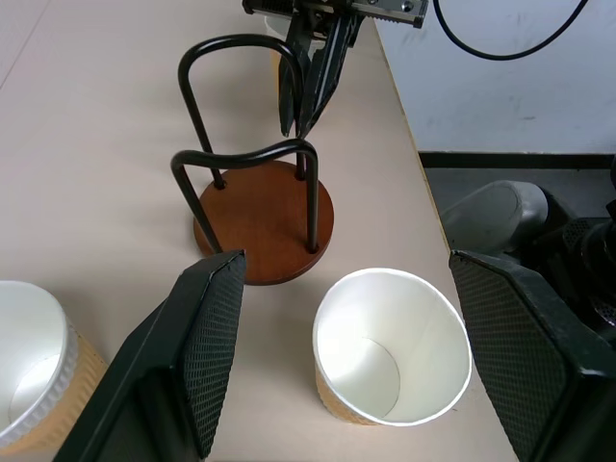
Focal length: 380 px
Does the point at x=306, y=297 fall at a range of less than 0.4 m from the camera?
yes
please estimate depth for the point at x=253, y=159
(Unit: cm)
It's 17.1 cm away.
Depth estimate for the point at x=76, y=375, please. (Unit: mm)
I'd say 174 mm.
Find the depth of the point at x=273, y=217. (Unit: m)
I'd estimate 0.299 m.
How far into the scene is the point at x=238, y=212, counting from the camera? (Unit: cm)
The camera is 30.1 cm from the point at x=238, y=212.
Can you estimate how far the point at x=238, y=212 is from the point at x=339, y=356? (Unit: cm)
It comes to 13.5 cm.
